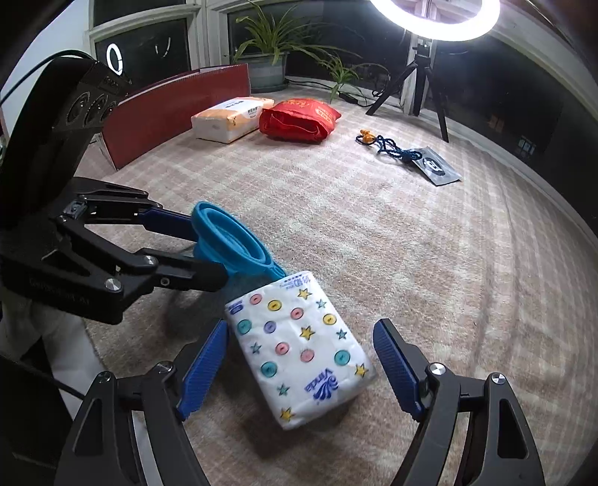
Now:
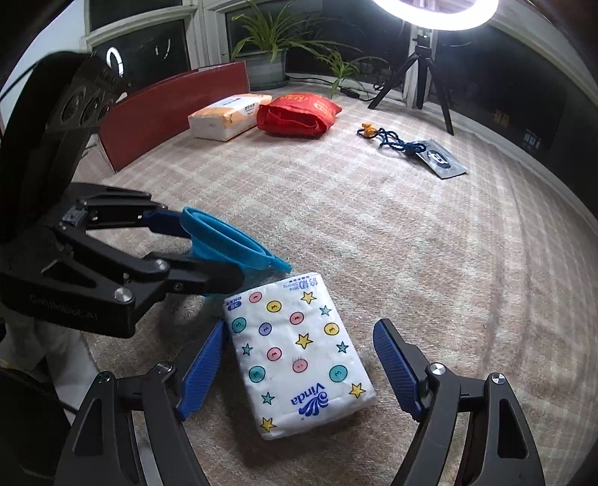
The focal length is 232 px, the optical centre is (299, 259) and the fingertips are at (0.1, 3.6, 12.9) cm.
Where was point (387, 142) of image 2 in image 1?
[385, 150]
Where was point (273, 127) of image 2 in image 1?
[275, 131]
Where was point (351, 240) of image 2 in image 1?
[351, 242]
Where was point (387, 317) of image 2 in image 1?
[386, 316]
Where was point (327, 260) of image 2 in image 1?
[329, 261]
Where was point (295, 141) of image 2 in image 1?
[296, 145]
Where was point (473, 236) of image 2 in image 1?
[465, 240]
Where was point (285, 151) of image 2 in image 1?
[287, 156]
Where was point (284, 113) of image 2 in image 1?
[287, 117]
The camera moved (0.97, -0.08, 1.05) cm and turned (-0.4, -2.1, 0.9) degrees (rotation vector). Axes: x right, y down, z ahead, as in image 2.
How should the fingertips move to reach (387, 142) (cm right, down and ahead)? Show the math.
Same point in image 1: (385, 150)
Lens distortion: too large to triangulate
Estimated depth: about 25.8 cm
Right of the camera: about 11.5 cm
Down from the camera: about -15.2 cm
Offset = (right, down, depth) - fingertips = (11.5, -15.2, 25.8) - (0.1, 3.6, 12.9) = (11.4, -18.8, 12.9) cm
Would the fingertips close on that exact spot? no
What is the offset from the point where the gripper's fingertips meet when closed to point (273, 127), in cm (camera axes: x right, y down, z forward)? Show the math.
Same point in image 1: (275, 131)
Lens distortion: too large to triangulate
Estimated depth: about 26.5 cm
Right of the camera: about -3.5 cm
Down from the camera: about -17.2 cm
Offset = (right, down, depth) - fingertips = (-3.5, -17.2, 26.5) - (0.1, 3.6, 12.9) = (-3.6, -20.8, 13.6) cm
Would the fingertips close on that exact spot? no
